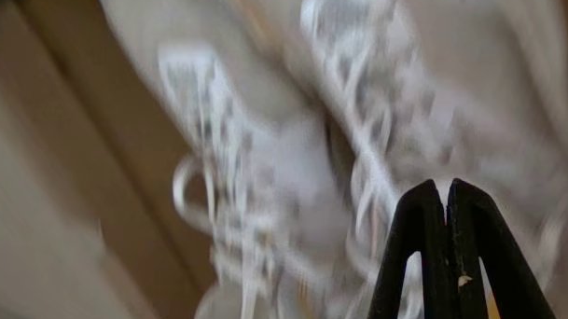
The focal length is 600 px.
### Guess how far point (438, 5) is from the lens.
approximately 19.5 centimeters

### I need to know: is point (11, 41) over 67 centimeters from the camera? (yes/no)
no

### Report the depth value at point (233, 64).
approximately 24.8 centimeters

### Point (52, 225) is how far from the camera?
approximately 72.5 centimeters

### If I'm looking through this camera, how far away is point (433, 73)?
approximately 19.9 centimeters

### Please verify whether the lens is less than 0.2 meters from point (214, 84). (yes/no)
no

